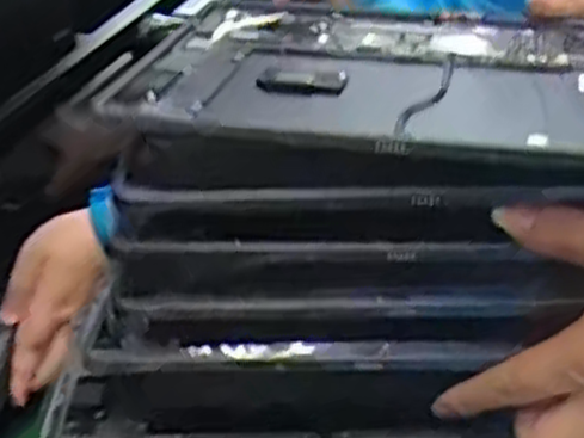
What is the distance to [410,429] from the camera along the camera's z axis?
0.45m

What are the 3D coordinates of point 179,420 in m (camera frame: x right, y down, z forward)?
(-0.054, 0.098, 0.466)

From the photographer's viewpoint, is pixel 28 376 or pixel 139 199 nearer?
pixel 139 199

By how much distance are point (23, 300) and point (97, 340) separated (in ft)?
0.81

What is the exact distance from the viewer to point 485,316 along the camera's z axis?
0.41 meters

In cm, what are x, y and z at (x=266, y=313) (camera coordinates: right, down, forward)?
(-1.1, 4.2, 42.4)

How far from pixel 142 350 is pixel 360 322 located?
9.7 cm

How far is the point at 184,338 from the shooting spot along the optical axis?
0.43 m

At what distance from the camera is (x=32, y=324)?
0.66 metres

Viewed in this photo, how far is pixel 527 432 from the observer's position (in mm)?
413

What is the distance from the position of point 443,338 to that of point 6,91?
81.1 cm

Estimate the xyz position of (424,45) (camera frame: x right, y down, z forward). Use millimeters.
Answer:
(66, -86, 471)

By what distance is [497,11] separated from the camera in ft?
2.69

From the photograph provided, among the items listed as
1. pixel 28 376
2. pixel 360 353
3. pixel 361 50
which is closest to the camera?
pixel 360 353

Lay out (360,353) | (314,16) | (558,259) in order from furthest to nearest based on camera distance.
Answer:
(314,16)
(360,353)
(558,259)

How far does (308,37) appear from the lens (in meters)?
0.49

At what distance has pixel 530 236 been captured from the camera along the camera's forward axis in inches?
15.13

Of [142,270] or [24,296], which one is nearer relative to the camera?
[142,270]

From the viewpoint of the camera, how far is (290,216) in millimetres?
392

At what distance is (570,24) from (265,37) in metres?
0.15

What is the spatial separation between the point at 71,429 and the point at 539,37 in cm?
29.9

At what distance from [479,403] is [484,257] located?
6.7 cm

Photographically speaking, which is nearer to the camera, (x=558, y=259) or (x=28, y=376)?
(x=558, y=259)
